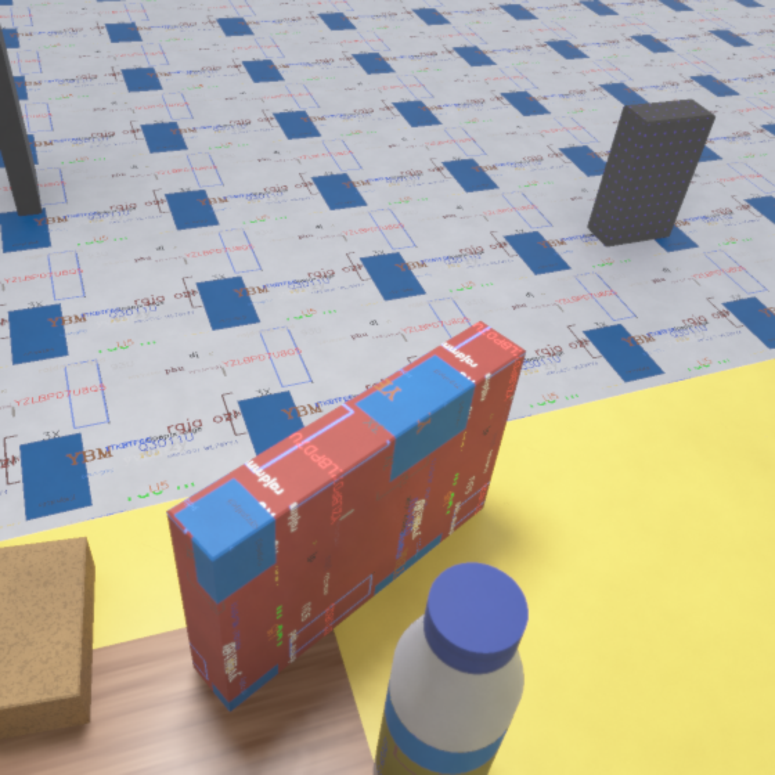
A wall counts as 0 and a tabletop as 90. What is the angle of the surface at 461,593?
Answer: 90 degrees
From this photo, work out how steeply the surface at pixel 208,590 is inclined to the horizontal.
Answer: 90 degrees
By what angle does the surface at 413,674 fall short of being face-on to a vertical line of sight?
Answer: 71 degrees
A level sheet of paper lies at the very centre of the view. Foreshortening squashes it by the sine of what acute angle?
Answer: 44 degrees
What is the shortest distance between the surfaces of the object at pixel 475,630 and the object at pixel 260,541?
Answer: 51 mm
